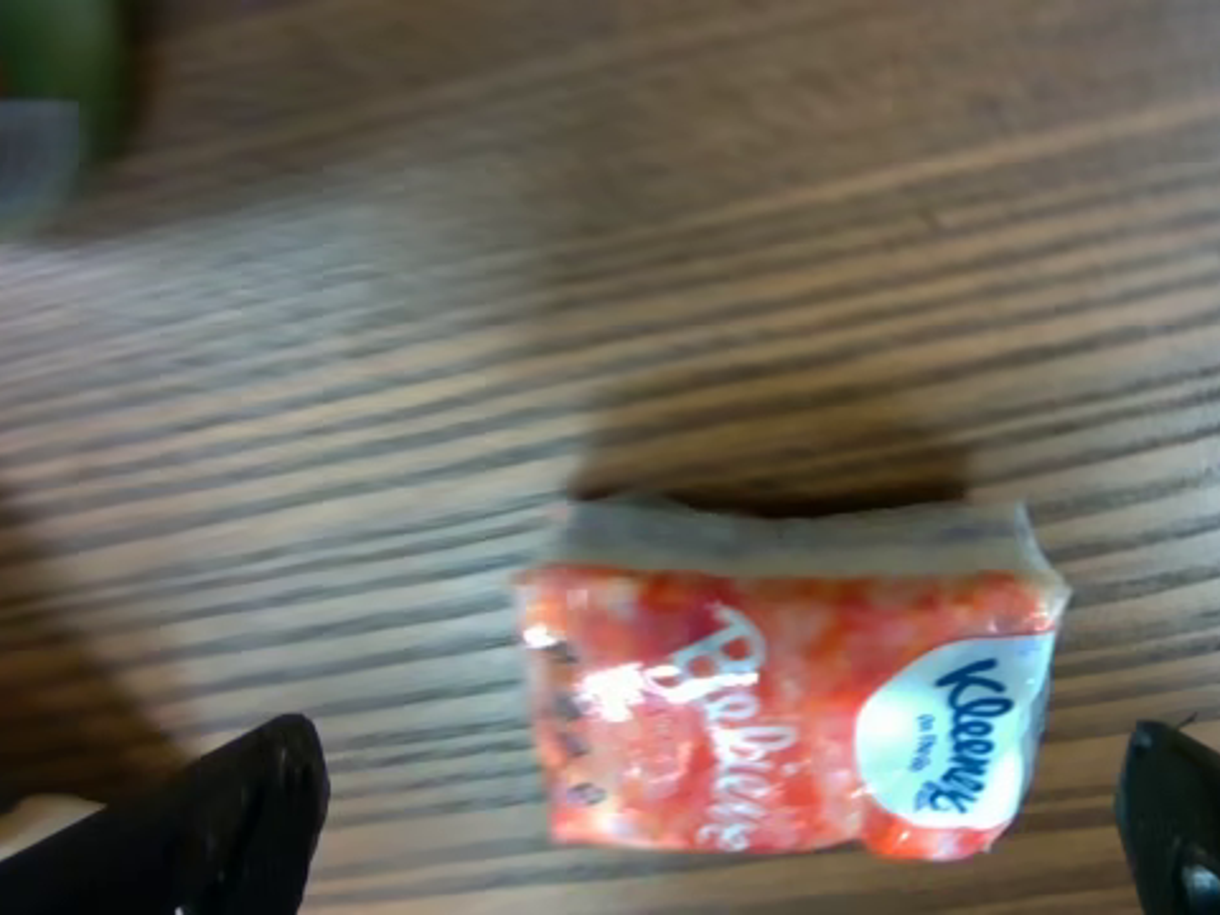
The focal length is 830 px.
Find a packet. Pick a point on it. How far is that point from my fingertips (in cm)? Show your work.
Where the fingertips would meet: at (719, 758), depth: about 9.5 cm
Packet: at (794, 664), depth: about 10.6 cm
Forward = object depth - fingertip depth = 10.6 - 9.5 = 1.1 cm
Right of the fingertips: about 1.0 cm
Down from the fingertips: about -0.8 cm
Straight-line distance = sqrt(forward^2 + right^2 + down^2) = sqrt(1.1^2 + 1.0^2 + (-0.8)^2) = 1.7 cm
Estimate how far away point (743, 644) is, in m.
0.106
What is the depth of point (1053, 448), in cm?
12.6
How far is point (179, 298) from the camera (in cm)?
12.4
